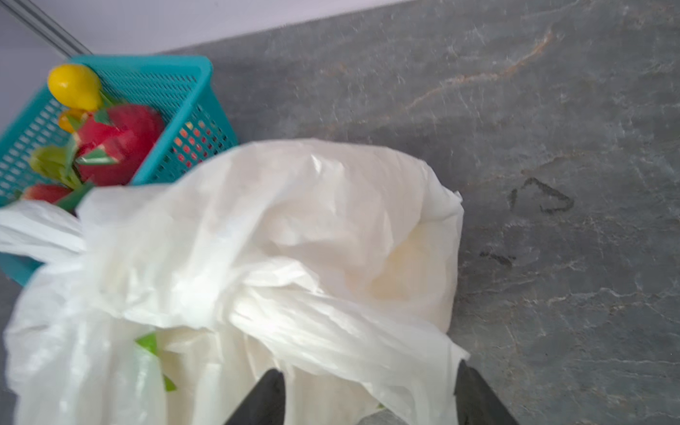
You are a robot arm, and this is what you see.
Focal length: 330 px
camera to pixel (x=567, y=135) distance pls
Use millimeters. 280 mm
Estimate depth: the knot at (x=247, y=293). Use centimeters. 13.9 cm
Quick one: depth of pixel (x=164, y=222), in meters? 0.161 m
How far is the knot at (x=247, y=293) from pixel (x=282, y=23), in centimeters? 54.1 cm
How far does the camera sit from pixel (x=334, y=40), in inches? 18.7 in
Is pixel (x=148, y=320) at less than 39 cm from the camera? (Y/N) Y
